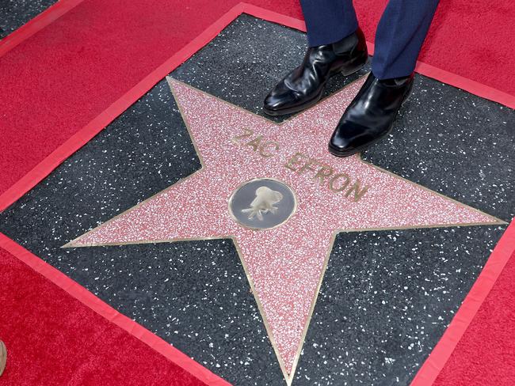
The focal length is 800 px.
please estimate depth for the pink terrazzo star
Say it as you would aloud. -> One hundred forty-nine centimetres
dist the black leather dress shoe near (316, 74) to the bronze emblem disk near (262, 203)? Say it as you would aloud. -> Thirty-one centimetres
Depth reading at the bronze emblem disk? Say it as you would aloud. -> One hundred fifty-three centimetres
